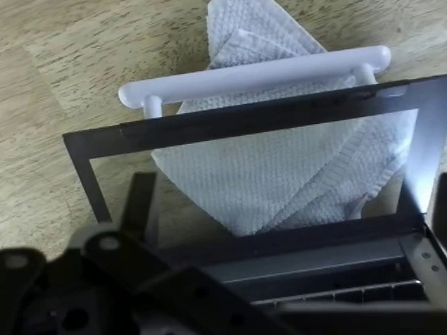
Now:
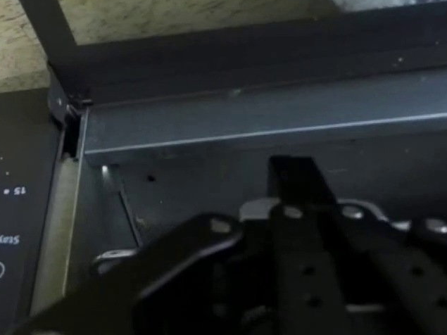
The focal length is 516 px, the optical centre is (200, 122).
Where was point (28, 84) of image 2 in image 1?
hidden
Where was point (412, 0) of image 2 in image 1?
[253, 232]
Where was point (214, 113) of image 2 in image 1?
hidden
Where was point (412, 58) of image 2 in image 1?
[260, 252]
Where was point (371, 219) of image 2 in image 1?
on the gripper
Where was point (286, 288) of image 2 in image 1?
on the gripper
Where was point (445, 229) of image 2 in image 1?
on the gripper
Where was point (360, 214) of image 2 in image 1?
on the gripper
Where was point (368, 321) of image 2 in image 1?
on the gripper
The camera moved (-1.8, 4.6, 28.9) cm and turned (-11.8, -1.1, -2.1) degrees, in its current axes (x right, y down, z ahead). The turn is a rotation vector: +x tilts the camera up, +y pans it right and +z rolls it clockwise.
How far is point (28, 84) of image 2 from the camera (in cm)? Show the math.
Same point in image 1: hidden, so can't triangulate
Depth ≈ 22.8 cm
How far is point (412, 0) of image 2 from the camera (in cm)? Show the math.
Same point in image 1: (253, 232)
Lens distortion: small
Without the rotation = (253, 232) rotated by (11.8, 1.1, 2.1) degrees = (260, 126)
Shift in x = 260 - 412 = -152 px
Pixels from centre = 260 - 200 = 60 px
Depth = (focal length · move right - pixels from centre · move ahead) / shift = (516 · (-1.8) - 60 · 28.9) / (-152) = (-928.8 - 1734) / (-152) = -2662.8 / (-152) = 17.5 cm
